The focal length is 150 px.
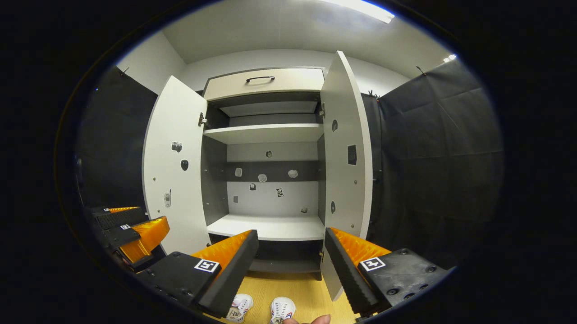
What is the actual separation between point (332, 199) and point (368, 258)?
0.322 meters

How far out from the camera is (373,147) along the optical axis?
3.396 ft

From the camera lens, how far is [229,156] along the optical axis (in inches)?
30.14

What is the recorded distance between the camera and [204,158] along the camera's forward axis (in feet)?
1.686

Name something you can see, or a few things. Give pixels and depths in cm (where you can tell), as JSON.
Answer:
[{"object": "shoe cabinet", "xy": [270, 227], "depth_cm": 56.3}, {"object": "wooden floor", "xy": [297, 287]}]

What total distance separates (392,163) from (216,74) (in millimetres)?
1800

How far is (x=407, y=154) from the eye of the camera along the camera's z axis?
2.475ft

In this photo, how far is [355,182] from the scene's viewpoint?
0.250 metres

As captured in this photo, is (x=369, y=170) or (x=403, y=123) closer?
(x=369, y=170)

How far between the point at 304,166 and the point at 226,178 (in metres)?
0.440

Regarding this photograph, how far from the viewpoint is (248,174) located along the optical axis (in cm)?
76.2

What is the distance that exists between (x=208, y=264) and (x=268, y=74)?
2.182 ft

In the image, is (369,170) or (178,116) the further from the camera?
(178,116)

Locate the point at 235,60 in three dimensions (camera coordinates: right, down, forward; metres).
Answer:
(-0.558, -1.228, 1.034)

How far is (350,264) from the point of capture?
7.2cm

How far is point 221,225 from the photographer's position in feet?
1.737

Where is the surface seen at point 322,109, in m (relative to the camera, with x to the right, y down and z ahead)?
(0.119, -0.235, 0.486)

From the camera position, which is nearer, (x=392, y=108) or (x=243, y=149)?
(x=243, y=149)
